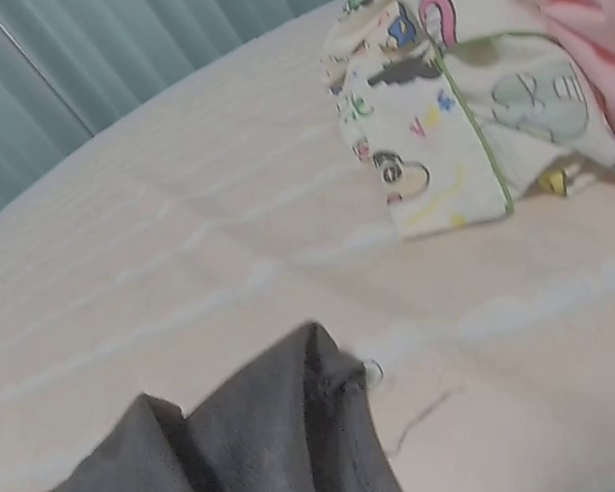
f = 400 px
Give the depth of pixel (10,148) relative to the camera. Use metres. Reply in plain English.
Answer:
The range from the camera to pixel (10,148) is 1.36 m.
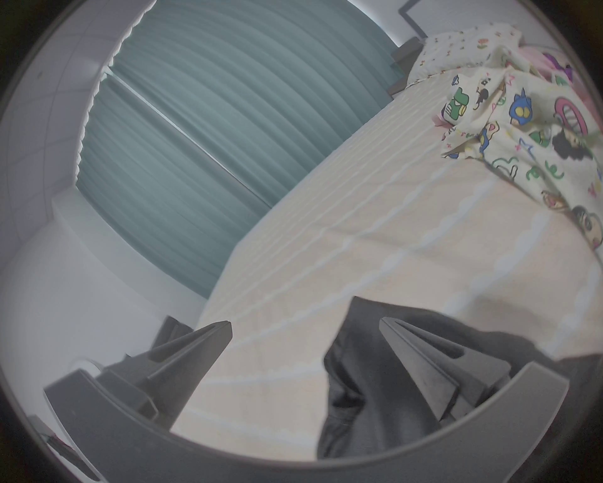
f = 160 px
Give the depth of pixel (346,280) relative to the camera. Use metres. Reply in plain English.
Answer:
The range from the camera to pixel (346,280) is 0.20 m.
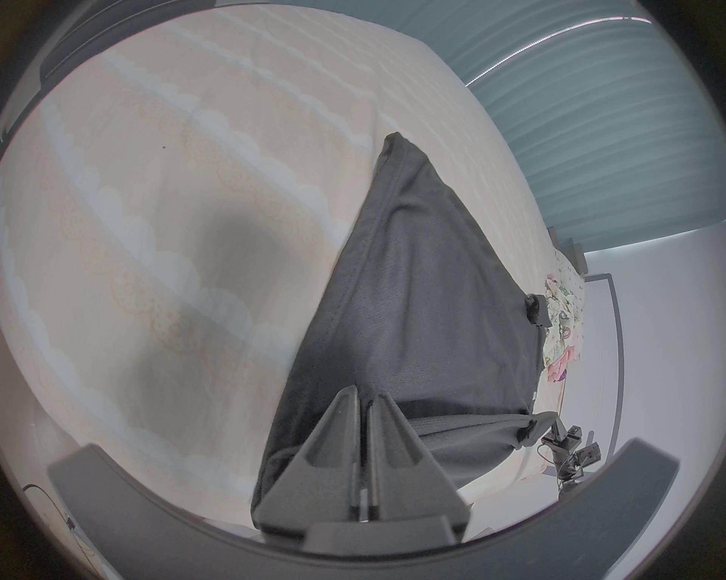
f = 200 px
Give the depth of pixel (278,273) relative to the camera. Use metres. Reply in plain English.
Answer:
The range from the camera to pixel (278,273) is 0.10 m.
